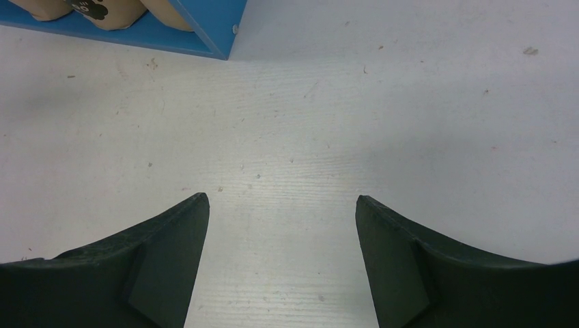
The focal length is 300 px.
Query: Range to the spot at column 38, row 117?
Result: 15.4 inches
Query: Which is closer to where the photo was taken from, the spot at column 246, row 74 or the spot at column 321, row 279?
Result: The spot at column 321, row 279
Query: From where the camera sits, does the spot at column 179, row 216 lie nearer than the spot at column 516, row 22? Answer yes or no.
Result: Yes
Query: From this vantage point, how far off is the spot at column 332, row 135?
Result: 11.6 inches
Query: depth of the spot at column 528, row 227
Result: 9.5 inches
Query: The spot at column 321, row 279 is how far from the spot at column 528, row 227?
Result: 7.0 inches
